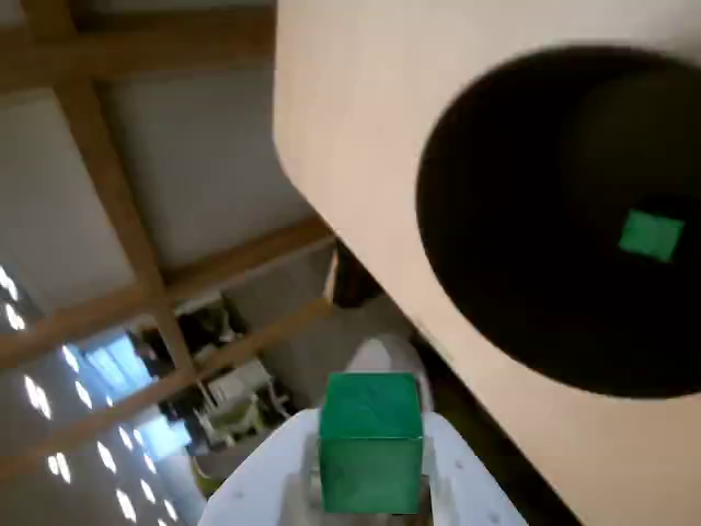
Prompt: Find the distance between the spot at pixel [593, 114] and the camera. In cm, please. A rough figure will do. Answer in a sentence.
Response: Along the camera's viewing axis, the spot at pixel [593, 114] is 17 centimetres out.

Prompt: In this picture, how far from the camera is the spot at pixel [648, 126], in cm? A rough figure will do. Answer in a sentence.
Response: The distance between the lens and the spot at pixel [648, 126] is 16 centimetres.

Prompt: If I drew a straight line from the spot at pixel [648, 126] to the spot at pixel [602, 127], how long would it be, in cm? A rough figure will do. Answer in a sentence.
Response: Between the spot at pixel [648, 126] and the spot at pixel [602, 127], the distance is 2 centimetres.

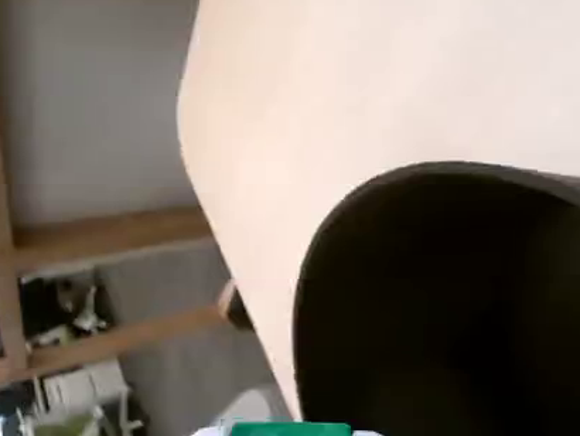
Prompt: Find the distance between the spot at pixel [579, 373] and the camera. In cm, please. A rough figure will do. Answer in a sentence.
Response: Along the camera's viewing axis, the spot at pixel [579, 373] is 17 centimetres out.

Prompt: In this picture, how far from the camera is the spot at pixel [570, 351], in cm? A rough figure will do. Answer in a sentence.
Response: The distance between the lens and the spot at pixel [570, 351] is 17 centimetres.

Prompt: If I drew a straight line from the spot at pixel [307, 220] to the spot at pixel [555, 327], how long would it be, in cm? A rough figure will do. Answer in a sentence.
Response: Between the spot at pixel [307, 220] and the spot at pixel [555, 327], the distance is 12 centimetres.

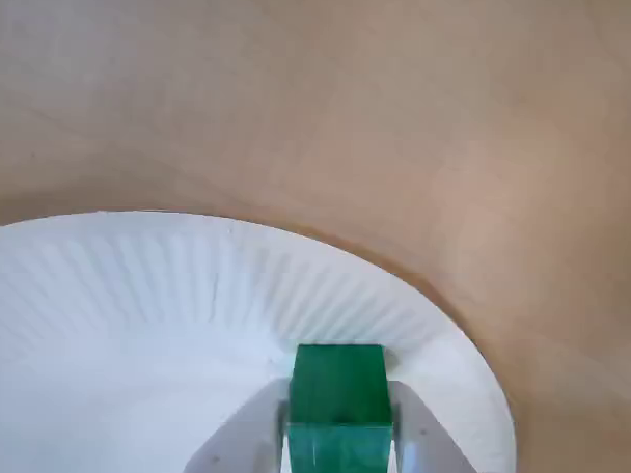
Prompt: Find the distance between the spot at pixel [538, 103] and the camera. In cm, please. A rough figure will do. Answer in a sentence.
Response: Along the camera's viewing axis, the spot at pixel [538, 103] is 10 centimetres out.

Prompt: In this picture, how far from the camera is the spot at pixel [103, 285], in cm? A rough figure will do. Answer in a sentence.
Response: The distance between the lens and the spot at pixel [103, 285] is 9 centimetres.

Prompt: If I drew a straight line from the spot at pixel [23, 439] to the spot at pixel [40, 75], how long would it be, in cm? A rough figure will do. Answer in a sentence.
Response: Between the spot at pixel [23, 439] and the spot at pixel [40, 75], the distance is 10 centimetres.

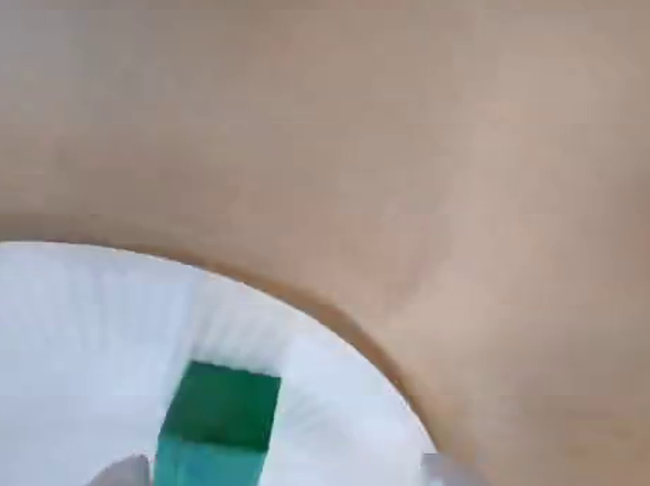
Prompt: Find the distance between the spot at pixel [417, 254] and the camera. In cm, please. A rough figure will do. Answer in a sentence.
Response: Along the camera's viewing axis, the spot at pixel [417, 254] is 12 centimetres out.

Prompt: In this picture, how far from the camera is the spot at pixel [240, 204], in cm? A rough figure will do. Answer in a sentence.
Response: The distance between the lens and the spot at pixel [240, 204] is 11 centimetres.

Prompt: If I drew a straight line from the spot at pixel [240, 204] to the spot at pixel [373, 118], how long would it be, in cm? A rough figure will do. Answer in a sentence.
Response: Between the spot at pixel [240, 204] and the spot at pixel [373, 118], the distance is 3 centimetres.

